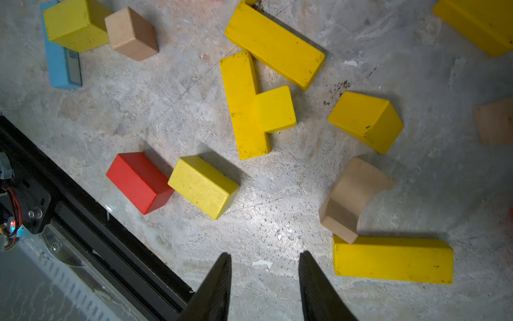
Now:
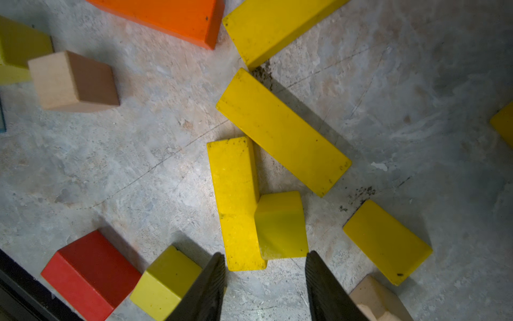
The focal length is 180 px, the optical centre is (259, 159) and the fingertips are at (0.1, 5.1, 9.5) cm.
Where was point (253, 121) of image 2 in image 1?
[251, 37]
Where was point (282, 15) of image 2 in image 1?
out of view
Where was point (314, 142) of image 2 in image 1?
[295, 44]
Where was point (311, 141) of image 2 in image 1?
[293, 44]
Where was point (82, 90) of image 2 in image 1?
[137, 33]
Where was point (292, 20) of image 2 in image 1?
out of view
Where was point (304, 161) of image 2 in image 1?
[289, 60]
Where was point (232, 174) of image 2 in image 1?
[238, 80]
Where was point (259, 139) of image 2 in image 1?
[256, 50]
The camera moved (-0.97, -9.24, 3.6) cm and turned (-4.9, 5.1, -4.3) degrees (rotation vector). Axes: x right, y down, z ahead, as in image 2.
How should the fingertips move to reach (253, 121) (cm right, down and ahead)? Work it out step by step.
Match in image 1: (251, 37)
Lens distortion: small, but non-square pixels can throw off triangulation
Depth ≈ 11.5 cm
Right of the camera ≈ -0.4 cm
Down from the camera ≈ -2.2 cm
Offset = (right, down, depth) - fingertips = (-0.4, -2.2, 11.5) - (0.1, 5.1, 9.5) = (-0.5, -7.3, 2.0) cm
Between the fingers? no
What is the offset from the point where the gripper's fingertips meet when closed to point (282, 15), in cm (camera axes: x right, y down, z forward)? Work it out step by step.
Match in image 1: out of view, so can't triangulate
Depth ≈ 10.6 cm
Right of the camera ≈ 1.3 cm
Down from the camera ≈ -7.9 cm
Offset = (right, down, depth) - fingertips = (1.3, -7.9, 10.6) - (0.1, 5.1, 9.5) = (1.2, -13.0, 1.1) cm
Between the fingers? no
